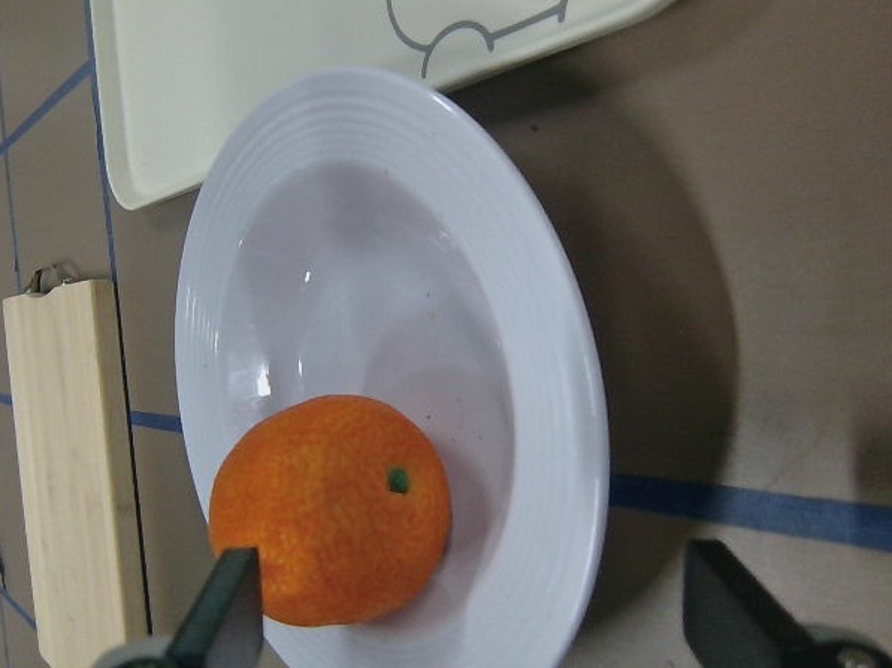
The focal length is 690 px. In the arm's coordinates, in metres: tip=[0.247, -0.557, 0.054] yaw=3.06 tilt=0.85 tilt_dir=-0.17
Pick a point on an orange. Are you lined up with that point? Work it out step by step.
Orange: at (332, 484)
Spot straight below the gripper: (549, 533)
Offset right in the image ≈ -0.050 m
Offset up in the image ≈ 0.010 m
Image right, in the arm's axes = (cos(yaw), sin(yaw)) = (cos(3.06), sin(3.06)) = (-0.997, 0.082)
Image up, in the arm's axes = (-sin(yaw), cos(yaw)) = (-0.082, -0.997)
Move = offset right * image right + offset up * image up = -0.050 * (-0.997, 0.082) + 0.010 * (-0.082, -0.997) = (0.049, -0.014) m
Target = tip + move = (0.247, -0.557) + (0.049, -0.014) = (0.296, -0.571) m
Length of the move = sqrt(0.049^2 + (-0.014)^2) = 0.051 m
Lined up (within 0.02 m)? 0.051 >= 0.02, so no
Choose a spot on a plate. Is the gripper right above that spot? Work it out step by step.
Plate: at (372, 253)
Spot straight below the gripper: (549, 533)
Offset right in the image ≈ -0.089 m
Offset up in the image ≈ 0.078 m
Image right, in the arm's axes = (cos(yaw), sin(yaw)) = (cos(3.06), sin(3.06)) = (-0.997, 0.082)
Image up, in the arm's axes = (-sin(yaw), cos(yaw)) = (-0.082, -0.997)
Move = offset right * image right + offset up * image up = -0.089 * (-0.997, 0.082) + 0.078 * (-0.082, -0.997) = (0.082, -0.085) m
Target = tip + move = (0.247, -0.557) + (0.082, -0.085) = (0.329, -0.642) m
Length of the move = sqrt(0.082^2 + (-0.085)^2) = 0.118 m
Lined up (within 0.02 m)? 0.118 >= 0.02, so no
